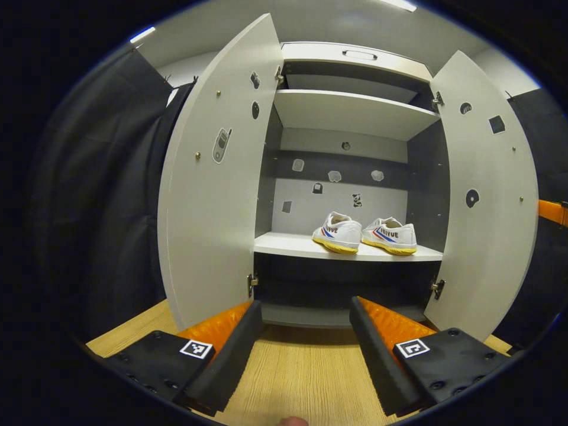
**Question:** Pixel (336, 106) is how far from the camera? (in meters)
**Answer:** 0.484 m, roughly.

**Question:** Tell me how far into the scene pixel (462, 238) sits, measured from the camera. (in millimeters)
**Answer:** Estimated at 285 mm.

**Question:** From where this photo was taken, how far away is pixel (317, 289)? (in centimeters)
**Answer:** Somewhere near 67.4 cm.

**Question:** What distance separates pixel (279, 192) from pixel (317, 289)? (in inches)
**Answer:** ~17.4 in

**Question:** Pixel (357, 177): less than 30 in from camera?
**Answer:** yes

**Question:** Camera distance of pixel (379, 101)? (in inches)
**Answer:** About 16.0 in.

